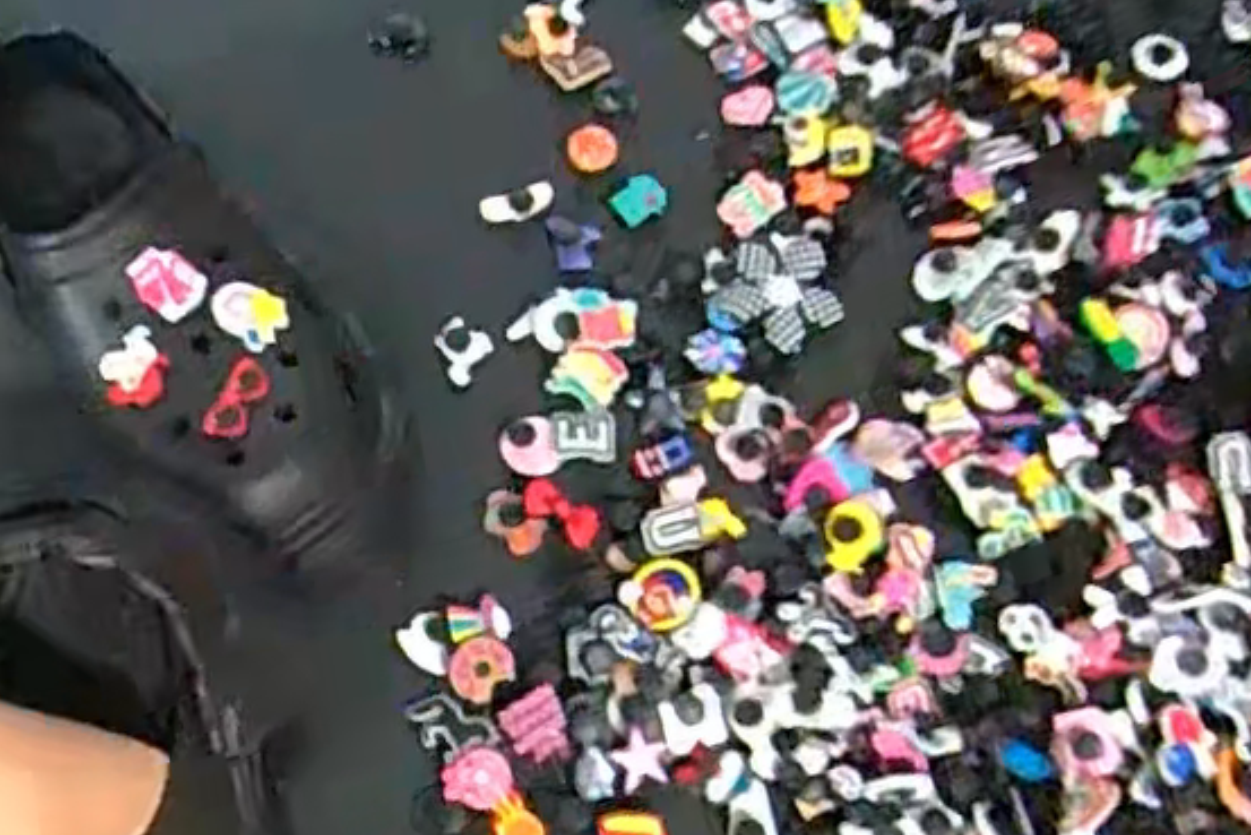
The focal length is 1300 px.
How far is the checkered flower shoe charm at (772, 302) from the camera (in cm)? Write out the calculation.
Edges: (705, 303), (841, 303)
Physical size ~ 5.9 cm
Size in pixels = 841 - 705 = 136 px
Distance from the camera = focal length * physical size / size in pixels = 1300 * 5.9 / 136 = 56.4 cm
